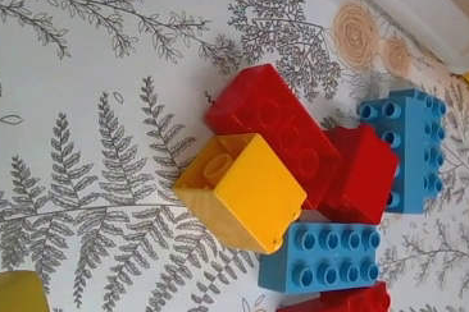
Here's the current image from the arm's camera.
L/R of the yellow lego located at (x=236, y=187) w.r.t. gripper:
left
L/R of the blue brick located at (x=322, y=255) w.r.t. gripper:
right
